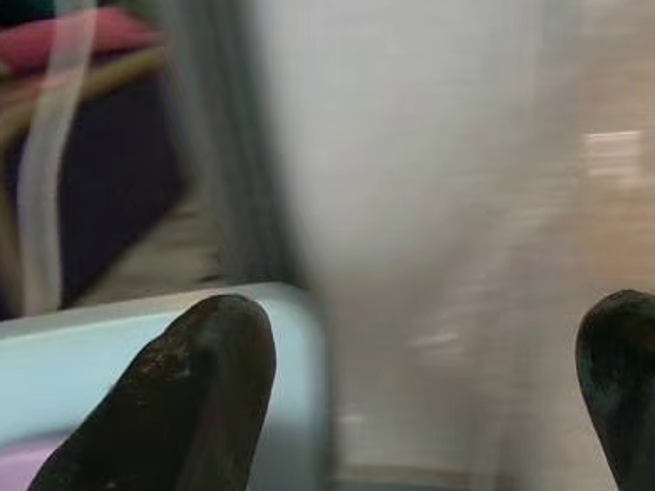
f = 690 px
If I drew a straight line from pixel 593,351 to pixel 218,386, how long would it be, in cm? Write numbers in words.

five centimetres

What's the straight distance from pixel 161,468 over to pixel 620,429, in cm? Write numbers in words.

six centimetres

what depth is pixel 161,468 at
Measure in cm. Write numbers in words.

six centimetres

